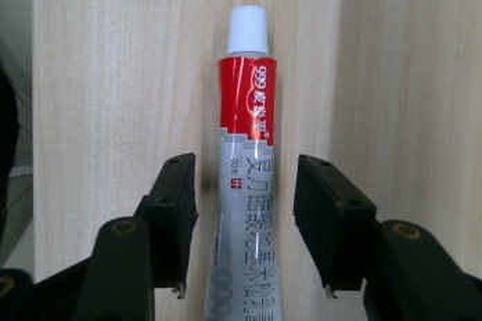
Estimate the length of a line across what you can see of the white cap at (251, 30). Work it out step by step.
Physical size ~ 1.3 cm
Opposite edges: (229, 30), (266, 30)
Size in pixels = 266 - 229 = 37 px
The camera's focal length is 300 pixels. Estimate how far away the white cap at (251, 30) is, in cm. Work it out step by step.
Depth = focal length * physical size / size in pixels = 300 * 1.3 / 37 = 10.5 cm
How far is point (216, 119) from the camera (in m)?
0.120
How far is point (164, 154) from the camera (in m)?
0.120
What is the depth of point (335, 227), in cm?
6.8
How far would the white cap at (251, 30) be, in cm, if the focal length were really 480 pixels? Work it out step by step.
Depth = focal length * physical size / size in pixels = 480 * 1.3 / 37 = 16.9 cm
